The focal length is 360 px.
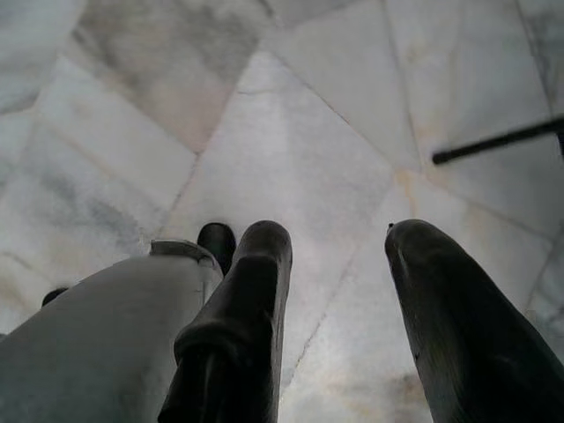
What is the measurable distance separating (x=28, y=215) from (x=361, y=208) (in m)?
0.57

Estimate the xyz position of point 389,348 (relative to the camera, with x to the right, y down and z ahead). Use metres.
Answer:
(0.184, 0.246, 0.621)

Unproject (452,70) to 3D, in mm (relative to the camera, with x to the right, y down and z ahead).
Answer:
(306, -247, 644)

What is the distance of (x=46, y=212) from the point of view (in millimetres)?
603

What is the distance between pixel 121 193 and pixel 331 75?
0.42m

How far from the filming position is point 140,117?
2.016ft

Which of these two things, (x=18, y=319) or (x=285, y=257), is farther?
(x=18, y=319)

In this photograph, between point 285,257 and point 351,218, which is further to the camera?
point 351,218

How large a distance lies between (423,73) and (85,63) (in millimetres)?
599

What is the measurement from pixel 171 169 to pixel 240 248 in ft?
1.85

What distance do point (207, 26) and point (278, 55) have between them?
135mm

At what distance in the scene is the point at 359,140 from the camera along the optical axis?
0.63 m

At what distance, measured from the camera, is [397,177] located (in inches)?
24.82

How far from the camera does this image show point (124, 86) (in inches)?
24.30

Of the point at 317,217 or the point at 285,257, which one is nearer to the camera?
the point at 285,257

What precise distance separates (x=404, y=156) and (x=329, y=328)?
330mm

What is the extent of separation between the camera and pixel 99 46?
62.1 cm

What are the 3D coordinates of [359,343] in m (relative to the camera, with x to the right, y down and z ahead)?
(0.131, 0.236, 0.620)

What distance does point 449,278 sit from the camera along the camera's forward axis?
70 millimetres

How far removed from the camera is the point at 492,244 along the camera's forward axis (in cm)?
63.5

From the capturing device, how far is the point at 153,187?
0.61m
